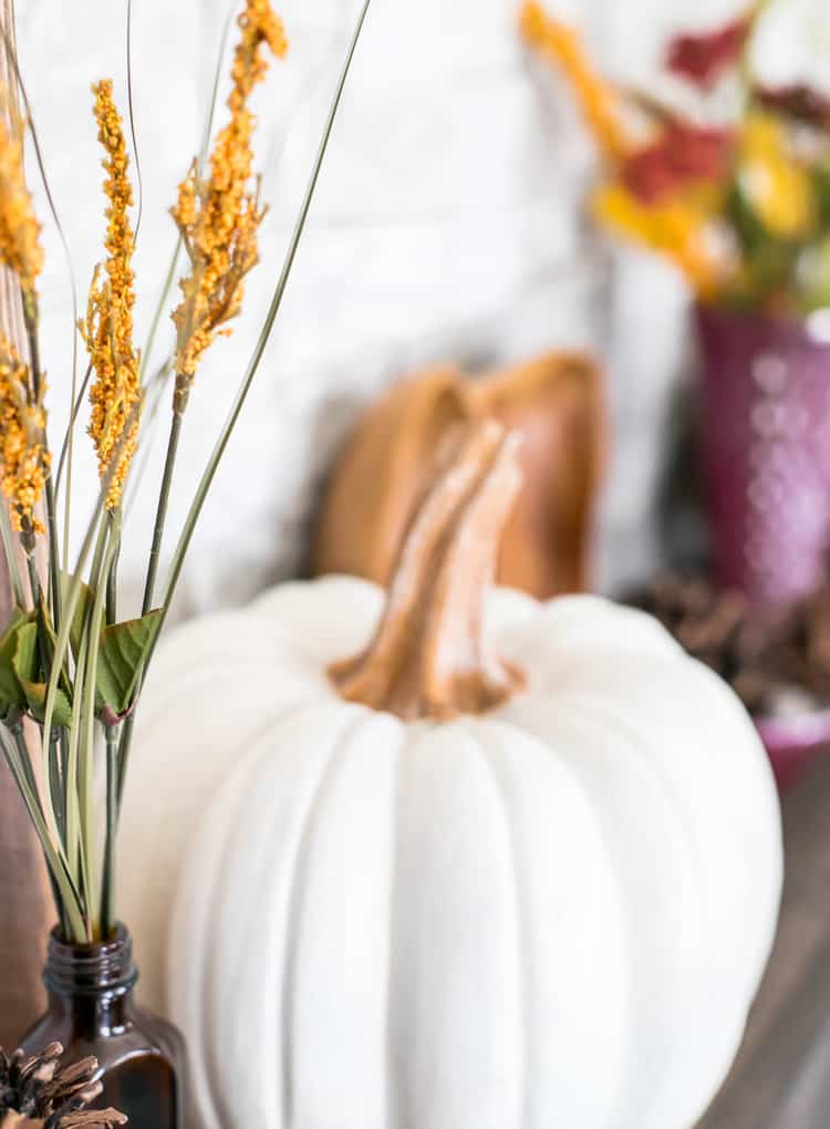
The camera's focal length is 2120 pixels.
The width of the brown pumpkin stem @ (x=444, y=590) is 5.9 centimetres.
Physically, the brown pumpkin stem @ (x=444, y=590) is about 11.4 centimetres in length.
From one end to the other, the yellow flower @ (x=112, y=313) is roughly 11.2 centimetres.
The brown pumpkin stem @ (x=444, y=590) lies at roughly 77.0 centimetres from the camera.
